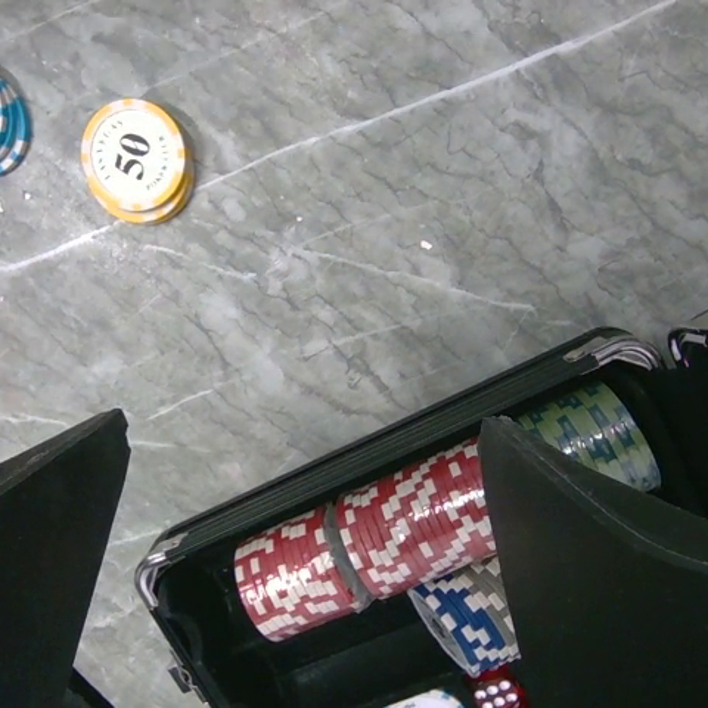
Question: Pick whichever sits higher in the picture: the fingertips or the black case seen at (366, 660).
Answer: the fingertips

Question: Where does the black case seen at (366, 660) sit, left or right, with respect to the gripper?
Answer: right

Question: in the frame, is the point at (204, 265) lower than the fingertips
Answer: no

